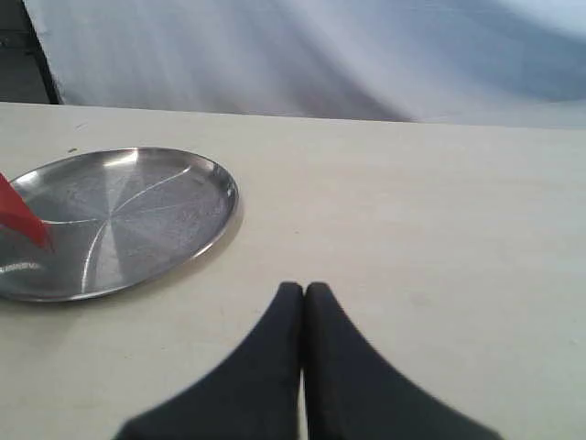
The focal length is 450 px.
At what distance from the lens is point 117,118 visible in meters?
0.69

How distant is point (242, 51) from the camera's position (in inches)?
43.31

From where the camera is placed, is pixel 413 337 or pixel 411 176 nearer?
pixel 413 337

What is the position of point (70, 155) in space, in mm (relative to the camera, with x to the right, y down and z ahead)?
(-284, -60, 585)

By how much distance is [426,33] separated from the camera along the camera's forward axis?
1018 millimetres

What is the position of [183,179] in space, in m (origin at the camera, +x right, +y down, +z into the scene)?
(-0.124, -0.026, 0.517)

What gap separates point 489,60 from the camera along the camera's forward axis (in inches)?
40.64

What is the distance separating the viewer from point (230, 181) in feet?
1.63

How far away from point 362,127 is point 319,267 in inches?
12.44

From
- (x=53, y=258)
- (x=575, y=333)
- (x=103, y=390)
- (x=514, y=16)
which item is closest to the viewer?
(x=103, y=390)

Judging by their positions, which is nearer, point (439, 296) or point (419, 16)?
point (439, 296)

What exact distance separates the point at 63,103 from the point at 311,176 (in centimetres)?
101.0

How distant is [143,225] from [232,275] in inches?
4.73

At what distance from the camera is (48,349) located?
0.33m

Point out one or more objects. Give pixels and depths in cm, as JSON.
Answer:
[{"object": "tray", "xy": [119, 215], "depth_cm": 46.4}]

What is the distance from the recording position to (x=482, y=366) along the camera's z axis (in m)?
0.31

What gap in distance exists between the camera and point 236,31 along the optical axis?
1078mm

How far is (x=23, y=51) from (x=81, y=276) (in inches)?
133.13
